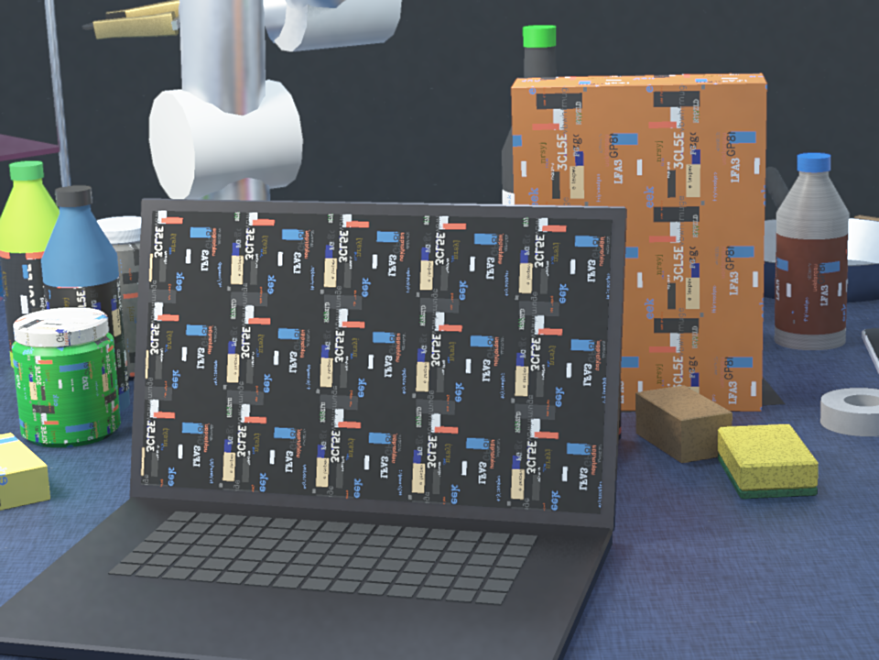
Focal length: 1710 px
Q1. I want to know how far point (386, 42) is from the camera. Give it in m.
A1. 4.94 m

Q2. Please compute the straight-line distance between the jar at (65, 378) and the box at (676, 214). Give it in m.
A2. 0.51 m

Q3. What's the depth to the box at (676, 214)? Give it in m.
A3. 1.40 m

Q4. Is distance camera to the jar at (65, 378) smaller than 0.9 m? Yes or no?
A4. no

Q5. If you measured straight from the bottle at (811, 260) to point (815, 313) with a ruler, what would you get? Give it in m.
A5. 0.05 m

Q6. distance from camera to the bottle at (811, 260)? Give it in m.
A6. 1.58 m

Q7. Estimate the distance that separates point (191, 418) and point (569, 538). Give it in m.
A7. 0.29 m

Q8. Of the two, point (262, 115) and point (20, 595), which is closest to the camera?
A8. point (20, 595)

